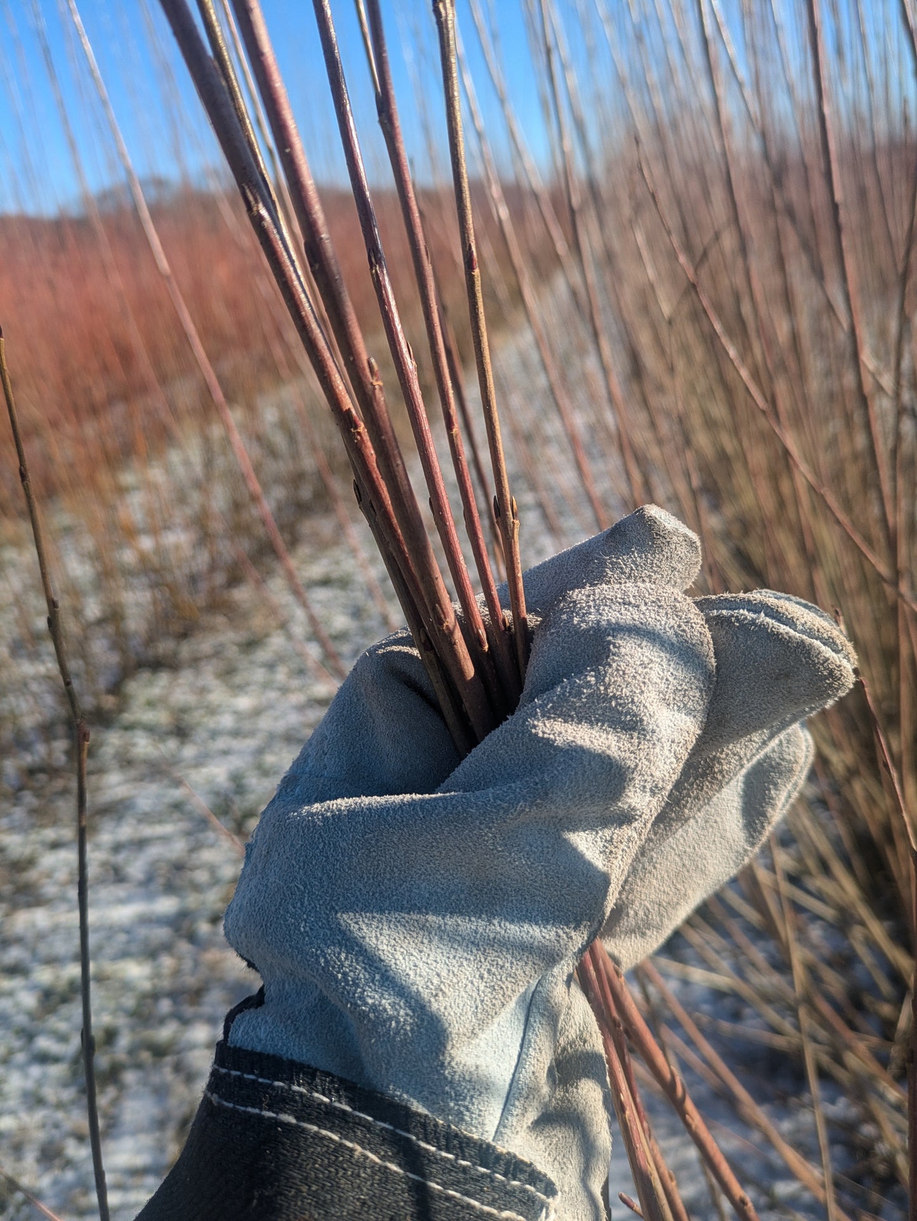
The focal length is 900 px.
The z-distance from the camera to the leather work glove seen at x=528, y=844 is 8 in.
